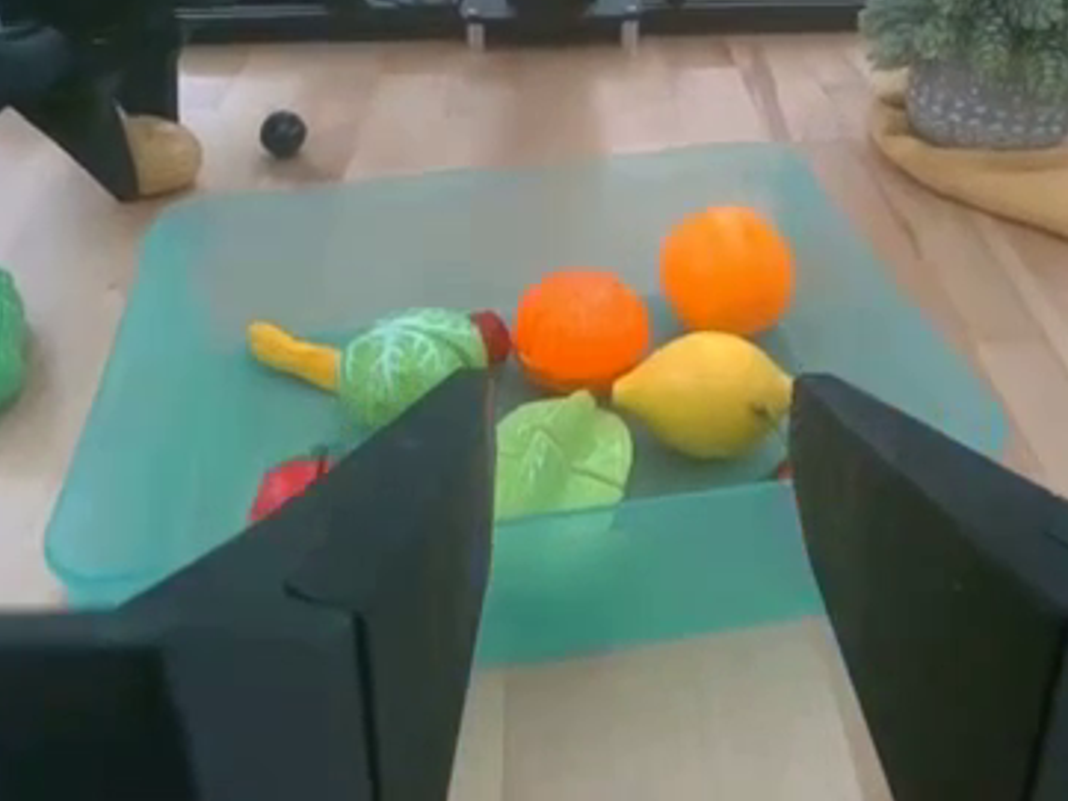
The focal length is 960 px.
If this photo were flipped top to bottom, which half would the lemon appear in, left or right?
Right.
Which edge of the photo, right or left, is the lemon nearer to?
Right.
